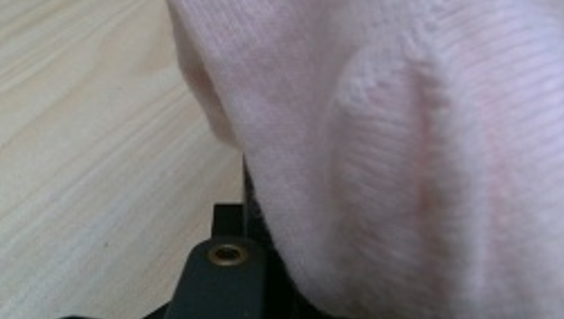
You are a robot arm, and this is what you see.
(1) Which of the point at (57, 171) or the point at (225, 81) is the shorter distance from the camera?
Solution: Out of the point at (57, 171) and the point at (225, 81), closest to the camera is the point at (225, 81).
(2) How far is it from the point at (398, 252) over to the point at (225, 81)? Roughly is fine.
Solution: distance from the point at (398, 252) to the point at (225, 81) is roughly 35 mm
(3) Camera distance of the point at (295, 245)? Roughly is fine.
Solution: The camera depth at the point at (295, 245) is 73 mm.
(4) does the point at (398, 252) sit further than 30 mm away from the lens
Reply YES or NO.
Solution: YES
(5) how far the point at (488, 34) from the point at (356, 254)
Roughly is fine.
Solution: As the crow flies, the point at (488, 34) to the point at (356, 254) is 32 mm.
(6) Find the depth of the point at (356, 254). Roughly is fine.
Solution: Looking through the camera, the point at (356, 254) is about 67 mm away.
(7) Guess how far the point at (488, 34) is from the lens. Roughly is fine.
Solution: Relative to the camera, the point at (488, 34) sits at a depth of 58 mm.
